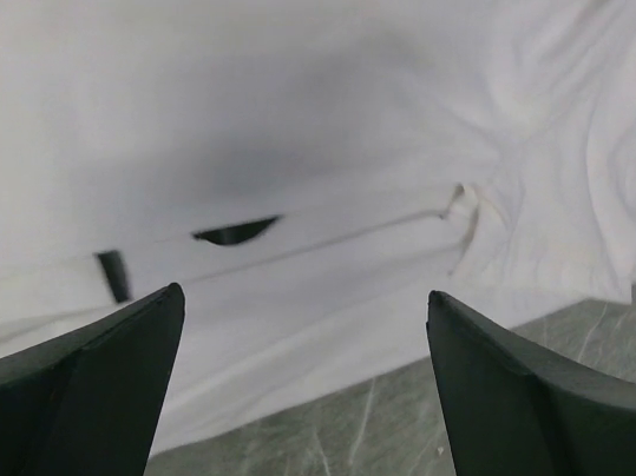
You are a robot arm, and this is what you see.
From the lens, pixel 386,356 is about 12.1 inches away.
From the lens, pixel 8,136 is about 7.6 inches away.
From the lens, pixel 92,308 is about 8.8 inches away.
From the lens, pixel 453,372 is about 4.7 inches away.
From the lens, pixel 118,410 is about 4.1 inches away.
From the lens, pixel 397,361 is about 12.4 inches away.
